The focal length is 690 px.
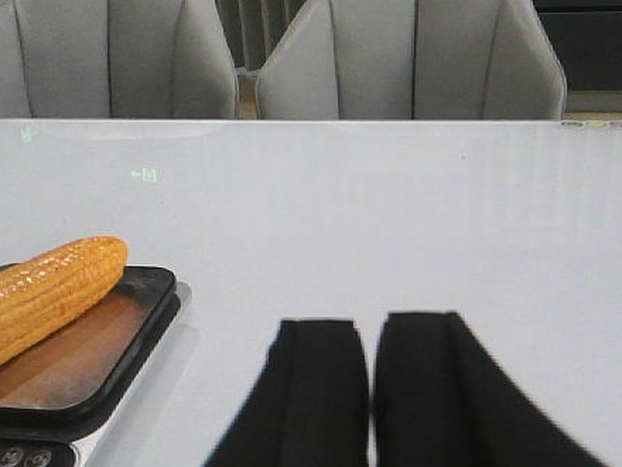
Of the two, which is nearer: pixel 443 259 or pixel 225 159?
pixel 443 259

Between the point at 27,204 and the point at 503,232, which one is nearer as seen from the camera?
the point at 503,232

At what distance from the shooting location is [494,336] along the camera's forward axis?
456mm

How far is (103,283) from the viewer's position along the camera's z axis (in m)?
0.441

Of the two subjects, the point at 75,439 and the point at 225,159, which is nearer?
the point at 75,439

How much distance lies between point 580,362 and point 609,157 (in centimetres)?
36.4

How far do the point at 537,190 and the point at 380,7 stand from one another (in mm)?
570

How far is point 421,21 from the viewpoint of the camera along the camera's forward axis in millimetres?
1104

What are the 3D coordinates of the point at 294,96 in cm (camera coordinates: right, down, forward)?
(-2.6, -21.6, 109.4)

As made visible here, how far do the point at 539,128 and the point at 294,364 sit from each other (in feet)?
2.543

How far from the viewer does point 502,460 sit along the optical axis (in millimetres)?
74

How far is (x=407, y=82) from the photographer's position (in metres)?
1.129

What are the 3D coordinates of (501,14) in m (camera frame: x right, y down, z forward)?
(0.290, -0.333, 1.029)

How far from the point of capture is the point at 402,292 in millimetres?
510

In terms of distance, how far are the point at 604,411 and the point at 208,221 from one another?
372 millimetres

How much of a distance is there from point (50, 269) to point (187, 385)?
0.104 m

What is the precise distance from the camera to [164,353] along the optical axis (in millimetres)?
459

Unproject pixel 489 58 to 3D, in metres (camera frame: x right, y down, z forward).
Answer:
(0.276, -0.269, 1.047)

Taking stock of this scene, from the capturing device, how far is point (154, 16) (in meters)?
1.156

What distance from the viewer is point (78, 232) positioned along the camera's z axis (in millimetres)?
635

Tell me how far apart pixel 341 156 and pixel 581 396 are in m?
0.427

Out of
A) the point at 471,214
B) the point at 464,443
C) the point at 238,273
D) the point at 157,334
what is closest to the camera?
the point at 464,443

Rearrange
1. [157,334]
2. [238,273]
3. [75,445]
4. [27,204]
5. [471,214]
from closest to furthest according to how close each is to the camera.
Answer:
[75,445] < [157,334] < [238,273] < [471,214] < [27,204]
